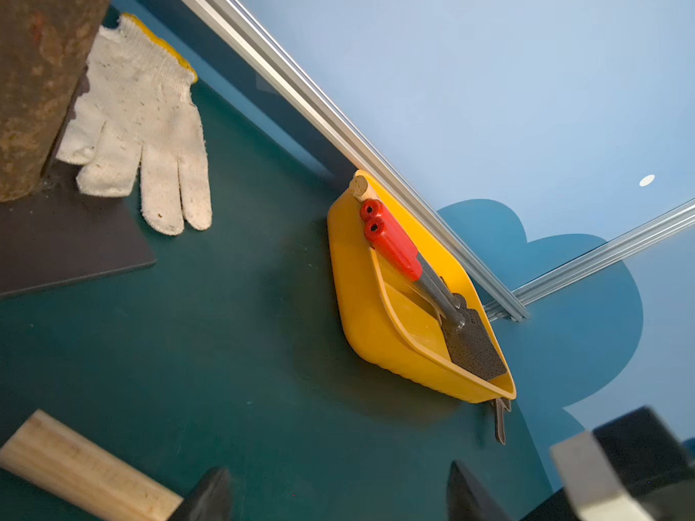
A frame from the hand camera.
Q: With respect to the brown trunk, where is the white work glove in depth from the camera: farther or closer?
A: Farther
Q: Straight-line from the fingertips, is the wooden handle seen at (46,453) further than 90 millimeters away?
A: Yes
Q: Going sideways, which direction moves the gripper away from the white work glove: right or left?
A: Right
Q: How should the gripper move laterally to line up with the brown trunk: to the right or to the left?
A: Left
